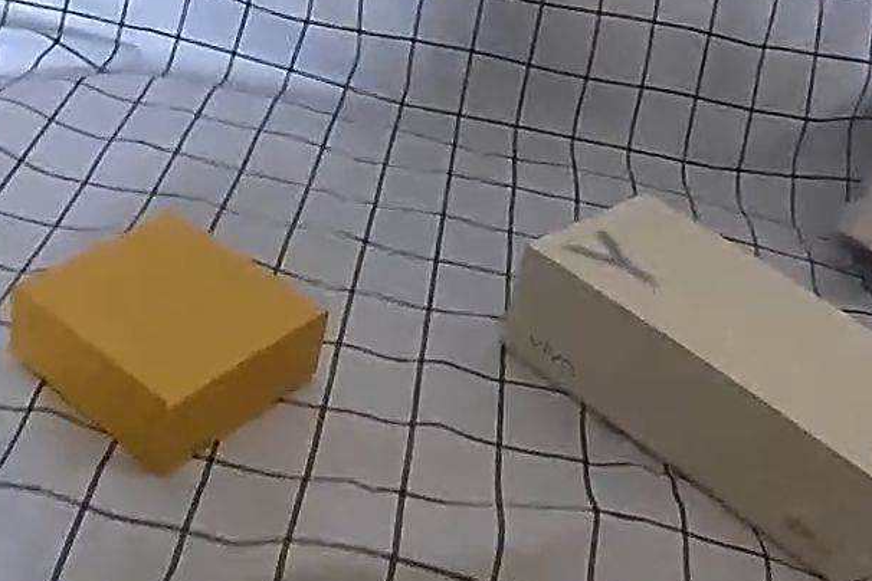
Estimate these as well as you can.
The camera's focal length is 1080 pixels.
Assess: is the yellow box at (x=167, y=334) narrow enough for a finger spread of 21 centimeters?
yes
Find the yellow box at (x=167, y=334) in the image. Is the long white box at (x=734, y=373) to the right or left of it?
right
